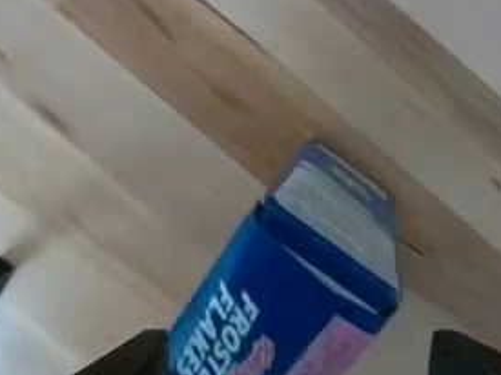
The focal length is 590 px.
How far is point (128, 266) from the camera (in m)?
0.283
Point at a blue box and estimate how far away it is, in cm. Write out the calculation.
Pixel: (292, 306)
Opposite edges: (214, 270), (345, 371)
Size in the image = √((345 − 214)² + (371 − 270)²) = 165 px
Actual size ≈ 3.9 cm
Depth = focal length × actual size / size in the image = 590 × 3.9 / 165 = 13.9 cm
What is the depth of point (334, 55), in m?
0.235
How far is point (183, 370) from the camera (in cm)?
14.6
